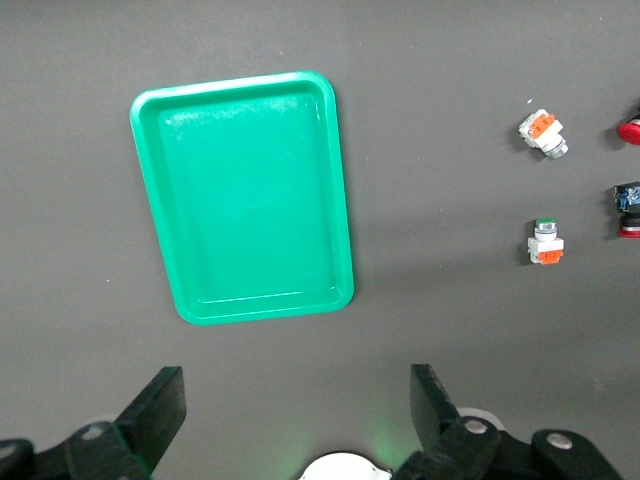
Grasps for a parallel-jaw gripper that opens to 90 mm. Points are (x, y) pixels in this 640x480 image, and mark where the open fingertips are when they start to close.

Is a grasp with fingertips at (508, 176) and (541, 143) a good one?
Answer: No

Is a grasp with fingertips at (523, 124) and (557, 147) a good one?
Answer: No

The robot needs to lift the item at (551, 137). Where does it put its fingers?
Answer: [[515, 157], [565, 113]]

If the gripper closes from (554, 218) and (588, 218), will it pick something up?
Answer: No

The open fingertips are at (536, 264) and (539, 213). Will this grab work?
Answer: Yes

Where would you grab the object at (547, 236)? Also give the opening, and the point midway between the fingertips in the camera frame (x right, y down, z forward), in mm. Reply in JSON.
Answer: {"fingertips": [[522, 241], [561, 237]], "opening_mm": 58, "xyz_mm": [322, -8, 567]}

